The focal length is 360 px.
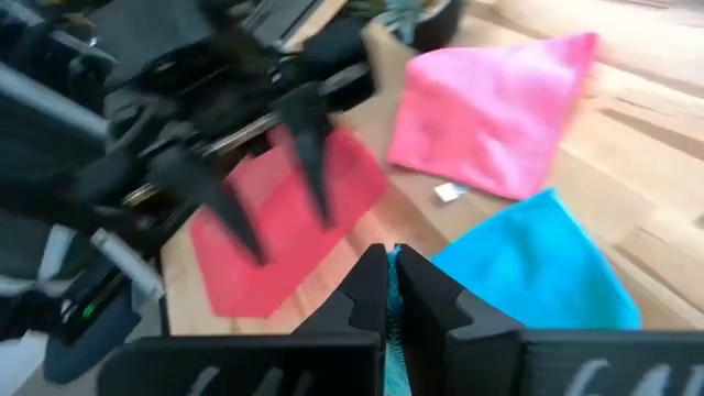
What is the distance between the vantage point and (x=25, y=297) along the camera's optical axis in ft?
2.151

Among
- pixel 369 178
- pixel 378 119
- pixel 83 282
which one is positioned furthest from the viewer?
pixel 83 282

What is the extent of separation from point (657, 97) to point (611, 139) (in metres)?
0.049

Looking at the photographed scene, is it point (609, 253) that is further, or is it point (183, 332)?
point (183, 332)

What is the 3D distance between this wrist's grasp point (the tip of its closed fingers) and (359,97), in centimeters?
15.0

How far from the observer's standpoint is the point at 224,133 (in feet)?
0.700

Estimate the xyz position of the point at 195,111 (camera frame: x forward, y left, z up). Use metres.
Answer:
(0.208, 0.095, 0.052)

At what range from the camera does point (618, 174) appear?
292 mm

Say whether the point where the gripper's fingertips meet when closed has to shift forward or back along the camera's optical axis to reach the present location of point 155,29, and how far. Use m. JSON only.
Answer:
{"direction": "forward", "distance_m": 0.074}

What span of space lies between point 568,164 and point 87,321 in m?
0.871

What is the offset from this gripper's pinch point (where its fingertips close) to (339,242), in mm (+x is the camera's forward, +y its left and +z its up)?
(323, 33, -33)

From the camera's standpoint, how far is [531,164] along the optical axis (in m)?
0.335

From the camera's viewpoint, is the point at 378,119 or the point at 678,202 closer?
the point at 678,202

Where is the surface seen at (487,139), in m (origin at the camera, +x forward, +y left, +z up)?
(0.361, -0.132, 0.062)

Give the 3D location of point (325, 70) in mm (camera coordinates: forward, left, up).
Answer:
(222, 21, 80)

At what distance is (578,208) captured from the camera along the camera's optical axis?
29.9cm

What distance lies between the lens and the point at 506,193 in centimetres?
33.6

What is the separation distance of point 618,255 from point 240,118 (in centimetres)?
28.9

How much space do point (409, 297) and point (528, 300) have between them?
0.674 feet

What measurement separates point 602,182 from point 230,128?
29.5cm

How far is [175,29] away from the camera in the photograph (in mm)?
182

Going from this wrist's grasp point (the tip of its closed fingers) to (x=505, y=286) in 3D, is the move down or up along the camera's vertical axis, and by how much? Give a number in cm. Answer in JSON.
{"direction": "down", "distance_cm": 4.4}

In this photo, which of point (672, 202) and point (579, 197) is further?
point (579, 197)

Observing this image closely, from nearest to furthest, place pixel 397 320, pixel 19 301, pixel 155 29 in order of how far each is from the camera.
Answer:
pixel 397 320 → pixel 155 29 → pixel 19 301

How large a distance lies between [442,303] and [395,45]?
53.1 cm

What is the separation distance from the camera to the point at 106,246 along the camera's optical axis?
59.8 cm

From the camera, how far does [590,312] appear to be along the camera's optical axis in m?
0.231
